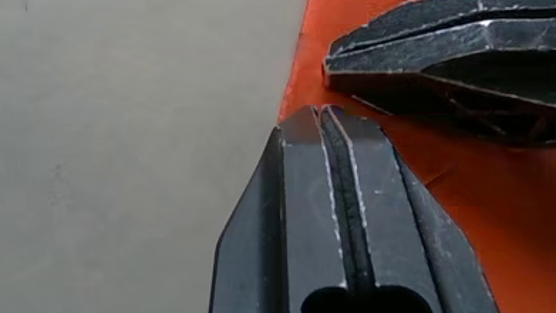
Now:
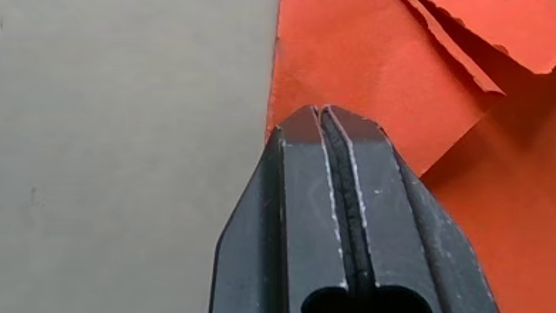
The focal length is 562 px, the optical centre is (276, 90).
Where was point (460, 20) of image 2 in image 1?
moved
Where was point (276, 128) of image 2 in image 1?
on the gripper
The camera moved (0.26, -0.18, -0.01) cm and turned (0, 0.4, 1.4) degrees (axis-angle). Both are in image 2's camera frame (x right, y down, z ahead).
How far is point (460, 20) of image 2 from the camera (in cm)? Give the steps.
Same point in image 1: it moved, so can't triangulate
Estimated depth ≈ 12.0 cm
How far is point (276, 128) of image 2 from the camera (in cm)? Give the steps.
Same point in image 1: it moves with the camera, so can't triangulate
Estimated depth ≈ 8.0 cm
